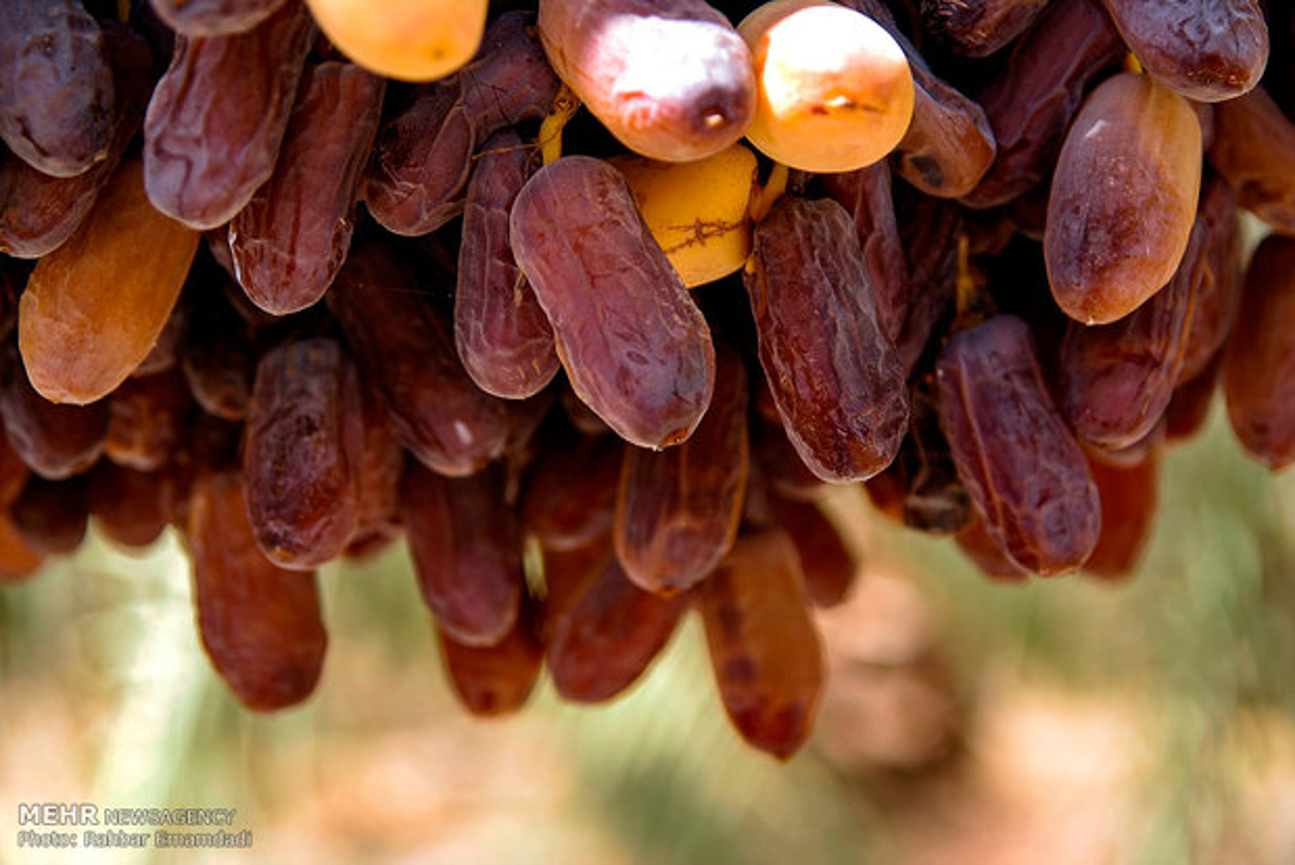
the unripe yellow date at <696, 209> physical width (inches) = 0.8
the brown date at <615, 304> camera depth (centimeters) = 25.7
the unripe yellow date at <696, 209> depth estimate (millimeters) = 276
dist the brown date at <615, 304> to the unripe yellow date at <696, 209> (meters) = 0.026
